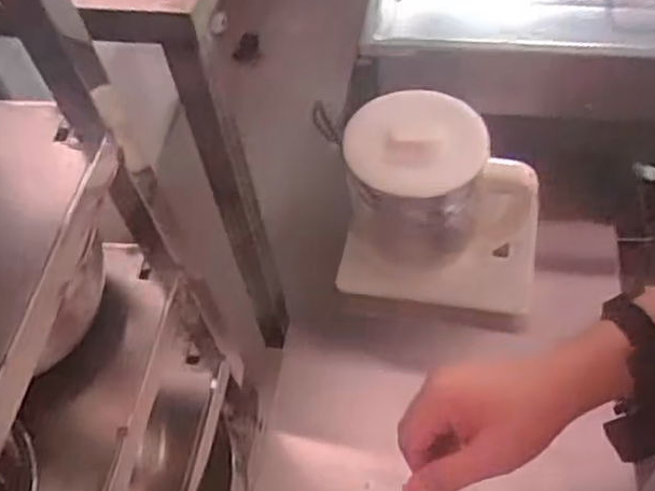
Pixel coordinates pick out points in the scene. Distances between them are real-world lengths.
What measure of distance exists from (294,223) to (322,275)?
0.10 m

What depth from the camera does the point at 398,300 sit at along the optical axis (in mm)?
890

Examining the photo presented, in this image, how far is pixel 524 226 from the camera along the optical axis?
0.87 metres

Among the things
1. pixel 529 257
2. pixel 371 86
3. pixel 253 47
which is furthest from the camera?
pixel 253 47

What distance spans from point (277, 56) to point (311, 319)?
0.67m

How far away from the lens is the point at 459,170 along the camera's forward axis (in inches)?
29.53

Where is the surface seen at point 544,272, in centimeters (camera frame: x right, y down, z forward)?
(35.5, 4.5, 116.4)

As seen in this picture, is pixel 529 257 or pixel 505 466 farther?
pixel 529 257

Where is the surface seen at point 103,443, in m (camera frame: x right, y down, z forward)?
(-0.187, 0.166, 0.622)

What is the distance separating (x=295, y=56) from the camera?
1.65 meters

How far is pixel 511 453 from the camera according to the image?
1.574ft

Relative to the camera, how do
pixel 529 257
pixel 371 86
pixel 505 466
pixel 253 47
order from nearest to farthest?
pixel 505 466 → pixel 529 257 → pixel 371 86 → pixel 253 47

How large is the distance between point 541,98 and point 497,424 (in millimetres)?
774

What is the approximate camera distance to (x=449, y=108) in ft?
2.67

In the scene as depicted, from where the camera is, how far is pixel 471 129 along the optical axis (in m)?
0.79

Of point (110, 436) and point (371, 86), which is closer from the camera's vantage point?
point (110, 436)

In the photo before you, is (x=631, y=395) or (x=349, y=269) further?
(x=349, y=269)

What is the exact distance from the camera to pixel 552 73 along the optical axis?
109.2 centimetres

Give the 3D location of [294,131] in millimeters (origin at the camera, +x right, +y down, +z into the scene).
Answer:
(-43, -149, 952)

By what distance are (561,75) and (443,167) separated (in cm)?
45.7

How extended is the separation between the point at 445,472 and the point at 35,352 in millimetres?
272

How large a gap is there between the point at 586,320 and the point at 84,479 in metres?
0.84

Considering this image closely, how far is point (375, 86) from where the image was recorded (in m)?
1.12
